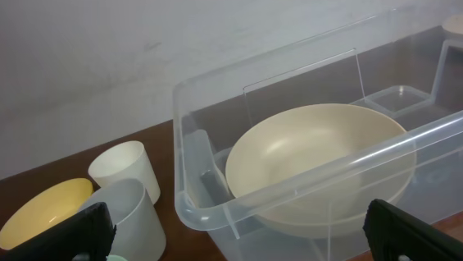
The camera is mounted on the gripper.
Relative to the end effector, the container at pixel (383, 64) falls on the right.
